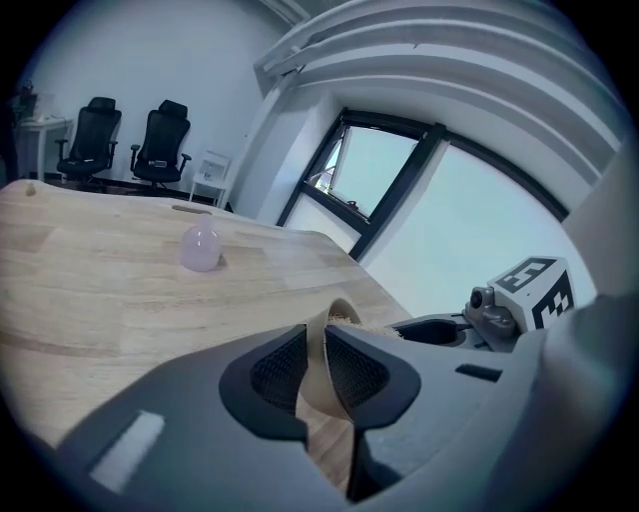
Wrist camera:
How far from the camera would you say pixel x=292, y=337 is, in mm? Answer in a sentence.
From where the picture was taken, pixel x=292, y=337 is about 87 millimetres away.
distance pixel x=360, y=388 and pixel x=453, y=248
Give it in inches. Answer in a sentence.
Measured in 3D, the distance from pixel x=360, y=388 to pixel x=453, y=248 is 41.3 inches.
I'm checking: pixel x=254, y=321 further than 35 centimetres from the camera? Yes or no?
no
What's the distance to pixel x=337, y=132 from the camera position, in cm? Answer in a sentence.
Pixel x=337, y=132 has a depth from the camera of 125.5 centimetres.
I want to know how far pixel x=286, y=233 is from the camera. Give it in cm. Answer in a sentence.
Relative to the camera, pixel x=286, y=233 sits at a depth of 59.1 centimetres.
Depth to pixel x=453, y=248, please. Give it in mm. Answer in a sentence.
The distance between the lens and pixel x=453, y=248 is 739 millimetres.
